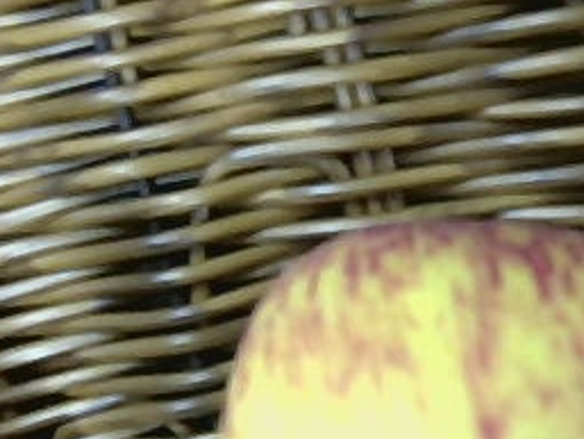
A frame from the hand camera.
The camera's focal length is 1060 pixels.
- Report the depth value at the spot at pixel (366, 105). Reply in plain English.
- The spot at pixel (366, 105) sits about 15.5cm away.
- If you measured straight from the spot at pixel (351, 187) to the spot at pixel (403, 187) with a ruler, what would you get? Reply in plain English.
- Approximately 0.8cm.
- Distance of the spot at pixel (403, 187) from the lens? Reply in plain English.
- 15.9cm, roughly.
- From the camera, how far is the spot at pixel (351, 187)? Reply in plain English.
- That's 16.0cm.
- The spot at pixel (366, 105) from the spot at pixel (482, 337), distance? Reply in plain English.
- They're about 6.0cm apart.
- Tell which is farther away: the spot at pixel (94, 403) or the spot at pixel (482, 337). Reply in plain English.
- My answer is the spot at pixel (94, 403).
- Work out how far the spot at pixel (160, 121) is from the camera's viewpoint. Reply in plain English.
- It's about 16.2cm away.
